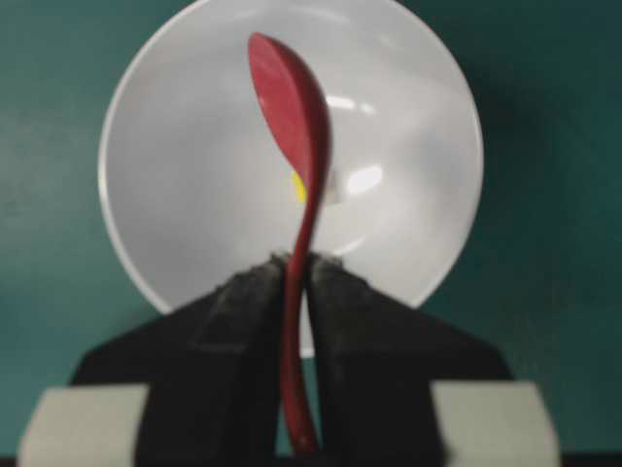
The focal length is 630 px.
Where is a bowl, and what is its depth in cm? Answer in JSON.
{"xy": [408, 127], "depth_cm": 27.1}
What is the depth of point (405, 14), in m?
0.233
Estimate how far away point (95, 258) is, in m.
0.321
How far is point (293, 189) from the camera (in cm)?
29.4
